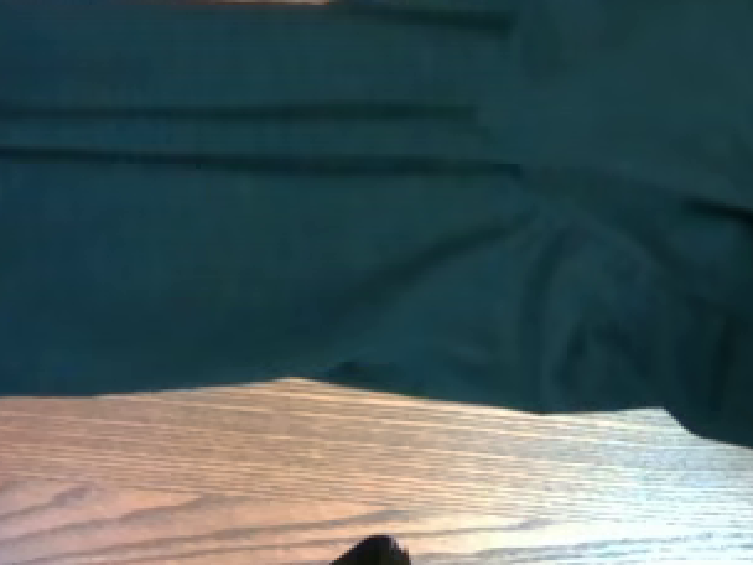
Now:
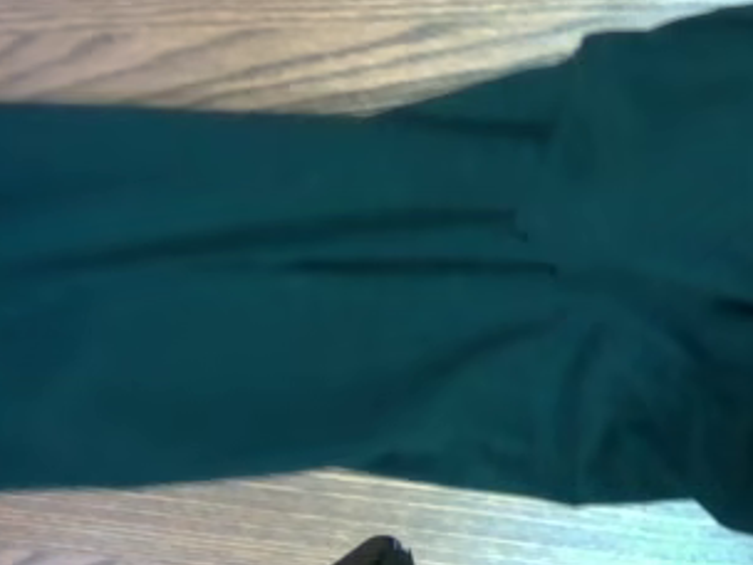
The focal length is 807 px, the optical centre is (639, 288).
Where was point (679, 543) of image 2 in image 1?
[657, 452]
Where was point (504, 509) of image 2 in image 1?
[479, 423]
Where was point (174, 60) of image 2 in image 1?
out of view
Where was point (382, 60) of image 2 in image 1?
out of view
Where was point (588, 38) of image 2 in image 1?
out of view
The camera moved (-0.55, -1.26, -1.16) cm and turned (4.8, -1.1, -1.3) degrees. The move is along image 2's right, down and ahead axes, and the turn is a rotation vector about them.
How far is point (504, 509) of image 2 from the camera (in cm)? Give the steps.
Same point in image 1: (479, 423)
Lens distortion: small
With the camera's turn undone = (479, 423) rotated by (-4.8, 1.1, 1.3) degrees = (489, 489)
Parallax in y = 489 - 509 = -20 px
Pixels from centre = 489 - 288 = 201 px
Depth = (focal length * move down - pixels from centre * move ahead) / parallax = (807 * (-1.26) - 201 * (-1.16)) / (-20) = (-1016.82 - (-233.16)) / (-20) = -783.66 / (-20) = 39.2 cm
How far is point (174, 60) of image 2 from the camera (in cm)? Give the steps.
Same point in image 1: out of view, so can't triangulate
Depth by eye ≈ 40.8 cm
